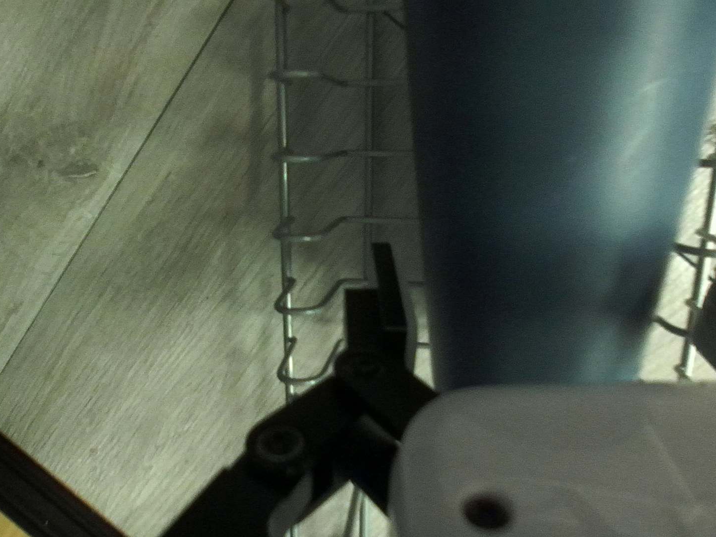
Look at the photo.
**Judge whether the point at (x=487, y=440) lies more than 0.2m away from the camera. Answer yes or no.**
No.

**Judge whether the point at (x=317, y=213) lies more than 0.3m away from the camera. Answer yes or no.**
No.

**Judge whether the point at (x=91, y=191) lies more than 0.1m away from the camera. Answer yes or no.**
Yes.

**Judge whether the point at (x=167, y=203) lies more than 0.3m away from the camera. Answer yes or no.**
No.

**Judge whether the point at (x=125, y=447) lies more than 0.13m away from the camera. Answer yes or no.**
Yes.

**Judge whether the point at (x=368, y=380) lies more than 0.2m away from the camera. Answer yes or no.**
No.

